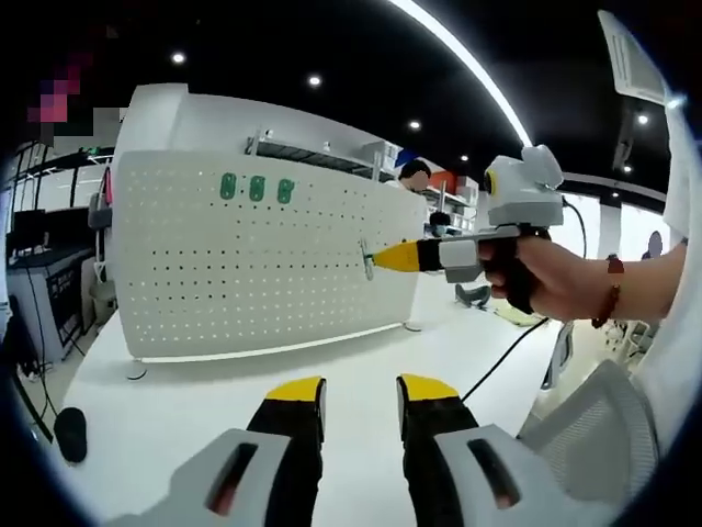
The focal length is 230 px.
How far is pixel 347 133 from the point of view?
300.6 centimetres

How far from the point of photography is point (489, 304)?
92.6 cm

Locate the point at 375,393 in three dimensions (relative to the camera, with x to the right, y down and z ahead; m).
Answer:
(0.032, 0.207, 0.348)

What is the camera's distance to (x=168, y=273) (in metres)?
0.29

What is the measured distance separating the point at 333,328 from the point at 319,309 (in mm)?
66

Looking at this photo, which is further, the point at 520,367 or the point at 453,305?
the point at 453,305

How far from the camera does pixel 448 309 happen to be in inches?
32.81

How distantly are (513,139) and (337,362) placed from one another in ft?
14.51

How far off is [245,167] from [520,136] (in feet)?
11.08

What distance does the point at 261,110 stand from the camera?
2.23 m

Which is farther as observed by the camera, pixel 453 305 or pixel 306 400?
pixel 453 305

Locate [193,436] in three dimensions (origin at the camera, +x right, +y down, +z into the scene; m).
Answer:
(-0.208, 0.213, 0.181)

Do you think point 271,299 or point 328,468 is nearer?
point 328,468

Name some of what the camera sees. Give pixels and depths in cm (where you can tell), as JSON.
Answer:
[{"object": "white pegboard", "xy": [241, 258], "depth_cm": 36.6}, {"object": "black cable", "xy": [504, 357]}, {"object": "white table", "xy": [219, 406], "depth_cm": 25.1}]

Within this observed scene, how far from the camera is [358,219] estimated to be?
0.49 meters

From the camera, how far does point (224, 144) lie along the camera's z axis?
2.09 metres

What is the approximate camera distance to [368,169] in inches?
108.13

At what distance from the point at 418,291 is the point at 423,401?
3.334 feet
